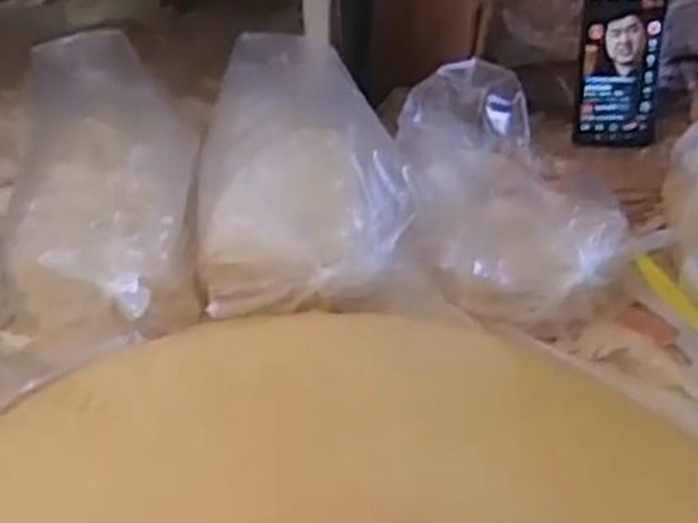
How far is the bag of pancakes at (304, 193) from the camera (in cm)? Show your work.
Endpoints: (295, 35), (295, 311)
Actual size: about 23.5 cm
Size in pixels = 311 - 35 = 276 px
Focal length: about 900 px
Depth = focal length * actual size / size in pixels = 900 * 23.5 / 276 = 76.6 cm
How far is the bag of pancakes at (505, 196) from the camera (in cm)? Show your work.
Endpoints: (407, 93), (589, 315)
Actual size: about 25.0 cm
Size in pixels = sqrt((589 - 407)^2 + (315 - 93)^2) = 287 px
Depth = focal length * actual size / size in pixels = 900 * 25.0 / 287 = 78.4 cm
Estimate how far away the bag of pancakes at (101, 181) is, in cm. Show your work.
Endpoints: (112, 28), (116, 334)
Actual size: about 25.9 cm
Size in pixels = sqrt((116 - 112)^2 + (334 - 28)^2) = 306 px
Depth = focal length * actual size / size in pixels = 900 * 25.9 / 306 = 76.2 cm
